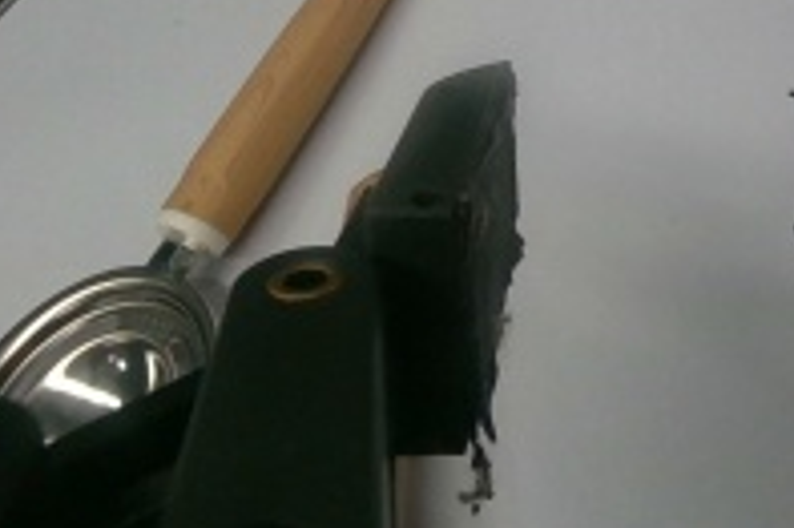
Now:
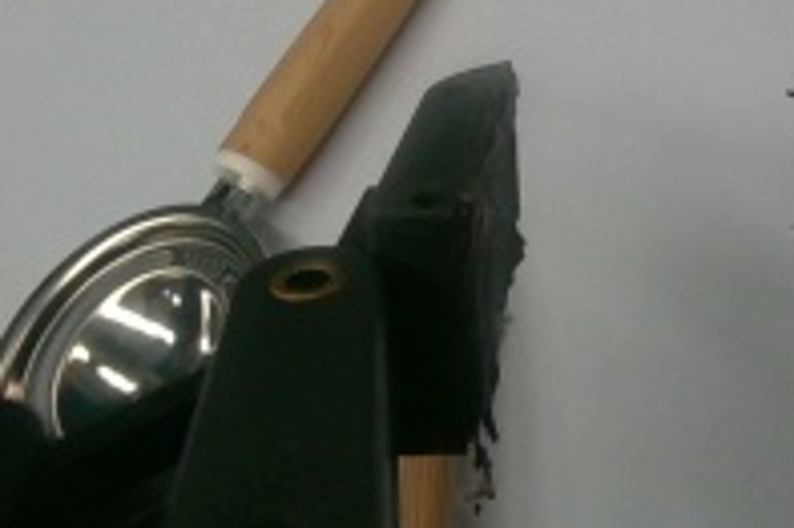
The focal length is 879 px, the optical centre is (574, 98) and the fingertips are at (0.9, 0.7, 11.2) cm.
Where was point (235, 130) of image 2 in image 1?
[178, 189]
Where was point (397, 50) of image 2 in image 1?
[341, 97]
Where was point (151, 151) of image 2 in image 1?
[95, 215]
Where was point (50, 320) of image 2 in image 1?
out of view
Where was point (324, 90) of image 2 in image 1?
[266, 143]
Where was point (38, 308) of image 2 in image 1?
out of view
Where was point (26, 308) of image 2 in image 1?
out of view
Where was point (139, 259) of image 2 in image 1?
[86, 325]
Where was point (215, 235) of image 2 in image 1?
[161, 296]
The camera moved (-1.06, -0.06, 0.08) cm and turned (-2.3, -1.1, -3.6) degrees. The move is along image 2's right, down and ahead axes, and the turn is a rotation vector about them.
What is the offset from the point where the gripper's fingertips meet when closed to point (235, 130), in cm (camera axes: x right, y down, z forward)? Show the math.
In image 1: (178, 189)
Lens distortion: small
Corrected for the turn = (178, 189) rotated by (2.3, 1.1, 3.6) degrees = (195, 129)
Parallax in x = 195 - 235 = -40 px
Pixels from centre = 195 - 574 = -379 px
Depth = (focal length * move right - pixels from centre * move ahead) / parallax = (879 * (-1.06) - (-379) * 0.08) / (-40) = (-931.74 - (-30.32)) / (-40) = -901.42 / (-40) = 22.5 cm
Right of the camera = (x - centre x) * depth / focal length = (235 - 574) * 22.5 / 879 = -8.7 cm
Down from the camera = (y - centre y) * depth / focal length = (130 - 98) * 22.5 / 879 = 0.8 cm
From the fingertips = (right, down, depth) - fingertips = (-8.7, 0.8, 22.5) - (0.9, 0.7, 11.2) = (-9.6, 0.1, 11.3) cm
Between the fingers? no
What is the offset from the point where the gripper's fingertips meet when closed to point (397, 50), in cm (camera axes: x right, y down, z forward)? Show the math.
In image 1: (341, 97)
Lens distortion: small
Corrected for the turn = (341, 97) rotated by (2.3, 1.1, 3.6) degrees = (360, 48)
Parallax in x = 360 - 397 = -37 px
Pixels from centre = 360 - 574 = -214 px
Depth = (focal length * move right - pixels from centre * move ahead) / parallax = (879 * (-1.06) - (-214) * 0.08) / (-37) = (-931.74 - (-17.12)) / (-37) = -914.62 / (-37) = 24.7 cm
Right of the camera = (x - centre x) * depth / focal length = (397 - 574) * 24.7 / 879 = -5.0 cm
Down from the camera = (y - centre y) * depth / focal length = (50 - 98) * 24.7 / 879 = -1.3 cm
From the fingertips = (right, down, depth) - fingertips = (-5.0, -1.3, 24.7) - (0.9, 0.7, 11.2) = (-5.9, -2.0, 13.5) cm
Between the fingers? no
